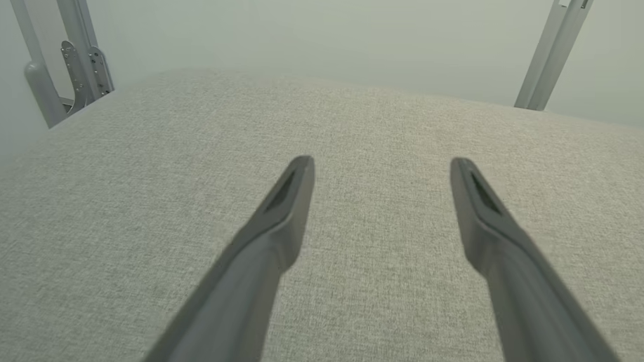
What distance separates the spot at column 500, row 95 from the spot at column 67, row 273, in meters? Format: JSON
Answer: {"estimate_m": 0.762}
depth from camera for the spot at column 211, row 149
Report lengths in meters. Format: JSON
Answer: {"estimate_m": 0.312}
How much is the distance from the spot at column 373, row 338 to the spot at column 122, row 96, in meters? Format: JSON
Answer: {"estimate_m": 0.387}
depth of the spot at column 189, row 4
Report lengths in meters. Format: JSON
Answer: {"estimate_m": 0.731}
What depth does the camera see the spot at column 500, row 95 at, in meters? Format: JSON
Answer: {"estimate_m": 0.695}
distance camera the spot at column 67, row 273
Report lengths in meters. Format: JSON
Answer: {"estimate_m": 0.219}
